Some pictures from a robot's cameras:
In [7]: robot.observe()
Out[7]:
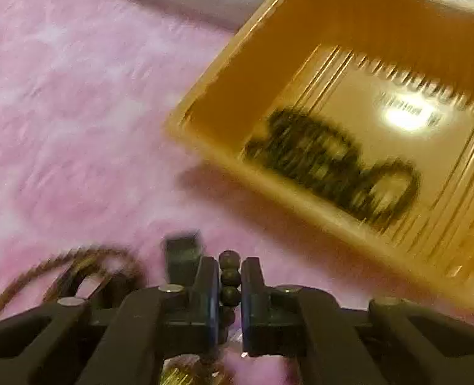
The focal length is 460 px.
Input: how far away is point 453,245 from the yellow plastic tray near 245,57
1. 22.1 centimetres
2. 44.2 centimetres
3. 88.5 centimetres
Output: 1
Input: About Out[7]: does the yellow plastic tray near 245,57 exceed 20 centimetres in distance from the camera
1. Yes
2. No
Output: 1
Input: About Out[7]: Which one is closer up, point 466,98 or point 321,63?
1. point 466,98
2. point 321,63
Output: 1
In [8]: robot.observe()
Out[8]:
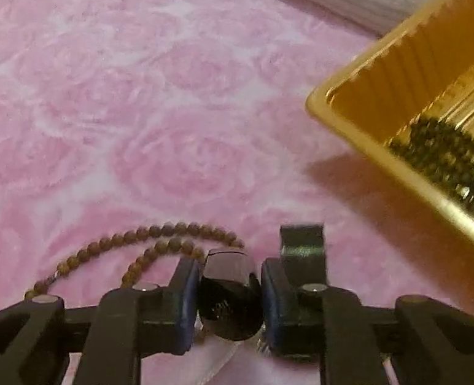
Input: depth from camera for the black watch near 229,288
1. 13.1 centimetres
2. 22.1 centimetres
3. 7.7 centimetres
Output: 1
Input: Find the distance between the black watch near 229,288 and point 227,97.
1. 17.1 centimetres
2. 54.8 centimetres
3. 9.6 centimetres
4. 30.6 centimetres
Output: 4
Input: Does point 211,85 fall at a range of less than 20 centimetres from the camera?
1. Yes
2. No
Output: 2
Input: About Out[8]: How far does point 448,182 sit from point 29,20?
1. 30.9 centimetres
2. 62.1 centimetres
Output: 2
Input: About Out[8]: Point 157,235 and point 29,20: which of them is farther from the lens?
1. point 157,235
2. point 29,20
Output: 2
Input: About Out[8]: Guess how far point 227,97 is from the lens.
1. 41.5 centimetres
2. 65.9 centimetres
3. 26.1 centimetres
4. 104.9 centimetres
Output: 1
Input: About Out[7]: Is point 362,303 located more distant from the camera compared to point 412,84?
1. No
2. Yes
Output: 1
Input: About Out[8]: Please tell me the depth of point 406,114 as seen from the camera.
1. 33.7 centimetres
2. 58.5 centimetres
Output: 1
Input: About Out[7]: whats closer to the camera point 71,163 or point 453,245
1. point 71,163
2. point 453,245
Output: 2
